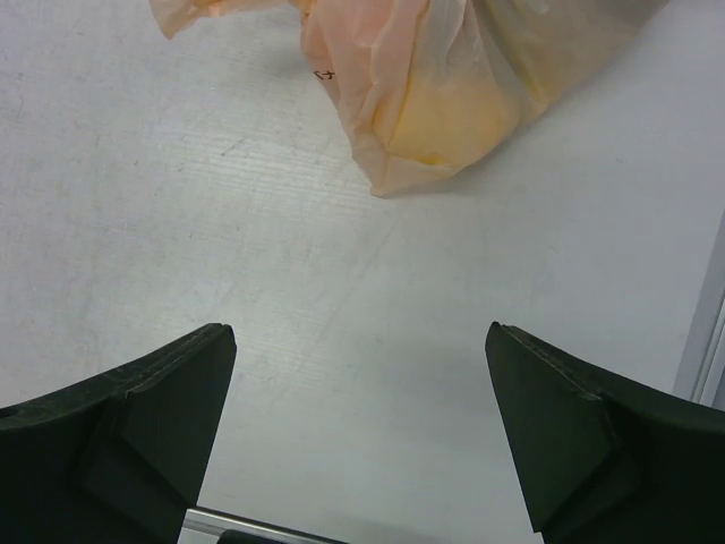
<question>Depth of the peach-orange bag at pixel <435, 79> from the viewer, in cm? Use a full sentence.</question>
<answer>The range from the camera to the peach-orange bag at pixel <435, 79> is 25.7 centimeters.</answer>
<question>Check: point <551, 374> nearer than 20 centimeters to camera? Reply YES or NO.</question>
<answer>YES</answer>
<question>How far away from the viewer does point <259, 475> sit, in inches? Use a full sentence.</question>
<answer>In camera coordinates, point <259, 475> has a depth of 14.5 inches.</answer>
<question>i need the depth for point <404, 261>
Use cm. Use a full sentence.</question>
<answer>Point <404, 261> is at a depth of 35.1 centimeters.</answer>
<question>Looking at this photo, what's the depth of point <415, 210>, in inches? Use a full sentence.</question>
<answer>In this image, the depth of point <415, 210> is roughly 13.7 inches.</answer>
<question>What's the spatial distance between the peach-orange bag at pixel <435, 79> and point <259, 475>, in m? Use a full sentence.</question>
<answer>Measured point to point, the peach-orange bag at pixel <435, 79> and point <259, 475> are 0.327 meters apart.</answer>
